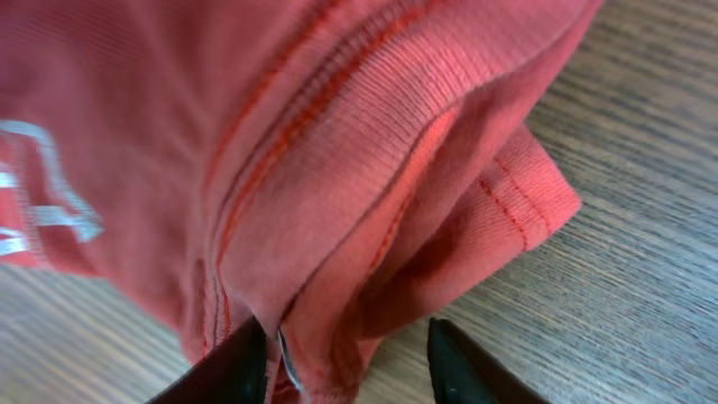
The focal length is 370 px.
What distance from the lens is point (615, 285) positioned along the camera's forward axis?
0.310 ft

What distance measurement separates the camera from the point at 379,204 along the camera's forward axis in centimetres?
8.5

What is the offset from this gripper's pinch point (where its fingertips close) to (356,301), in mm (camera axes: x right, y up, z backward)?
(0, 8, -2)

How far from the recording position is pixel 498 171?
8.9cm

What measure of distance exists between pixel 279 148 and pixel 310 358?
0.055 meters

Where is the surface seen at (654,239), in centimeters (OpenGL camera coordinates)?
(7.5, -1.0, -9.0)

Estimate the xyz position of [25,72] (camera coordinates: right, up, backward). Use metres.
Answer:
(-0.119, 0.046, -0.130)

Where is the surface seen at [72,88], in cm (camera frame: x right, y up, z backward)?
(-9.8, 3.9, -12.5)

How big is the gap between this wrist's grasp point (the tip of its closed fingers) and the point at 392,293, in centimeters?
1.5

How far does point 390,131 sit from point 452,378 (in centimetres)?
5.4

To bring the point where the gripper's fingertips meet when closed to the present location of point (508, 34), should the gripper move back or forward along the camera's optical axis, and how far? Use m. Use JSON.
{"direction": "back", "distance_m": 0.017}

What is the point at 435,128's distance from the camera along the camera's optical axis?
0.268ft

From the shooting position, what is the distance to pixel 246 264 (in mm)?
93

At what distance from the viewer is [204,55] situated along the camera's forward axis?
107 millimetres

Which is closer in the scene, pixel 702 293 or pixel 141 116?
pixel 702 293

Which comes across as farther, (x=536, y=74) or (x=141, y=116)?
(x=141, y=116)

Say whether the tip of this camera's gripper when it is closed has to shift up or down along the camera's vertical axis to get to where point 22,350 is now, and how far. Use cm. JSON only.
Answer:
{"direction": "down", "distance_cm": 3.5}

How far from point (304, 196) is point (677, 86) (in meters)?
0.090

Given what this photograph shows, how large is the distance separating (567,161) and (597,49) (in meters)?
0.027

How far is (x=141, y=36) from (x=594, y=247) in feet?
0.477

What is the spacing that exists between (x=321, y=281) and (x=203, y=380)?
3.5 centimetres

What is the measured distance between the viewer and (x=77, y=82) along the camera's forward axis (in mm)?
124

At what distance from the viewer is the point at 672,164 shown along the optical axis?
0.086 metres

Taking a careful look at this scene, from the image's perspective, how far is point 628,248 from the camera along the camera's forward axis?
9.2 cm
